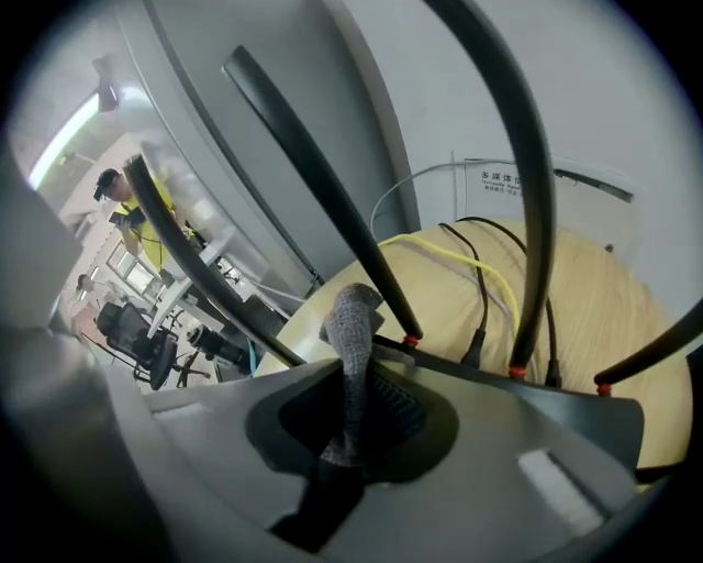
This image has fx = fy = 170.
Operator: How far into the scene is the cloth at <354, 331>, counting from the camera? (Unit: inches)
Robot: 3.9
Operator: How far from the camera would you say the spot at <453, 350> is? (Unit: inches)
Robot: 5.3
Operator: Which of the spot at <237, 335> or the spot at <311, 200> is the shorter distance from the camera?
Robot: spot at <311, 200>
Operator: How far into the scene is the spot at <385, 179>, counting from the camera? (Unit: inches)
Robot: 20.1
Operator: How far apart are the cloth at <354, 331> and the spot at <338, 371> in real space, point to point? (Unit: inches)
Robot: 1.0
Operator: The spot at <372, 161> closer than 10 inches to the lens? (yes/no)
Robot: no
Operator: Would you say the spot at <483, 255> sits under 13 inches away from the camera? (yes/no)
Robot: yes
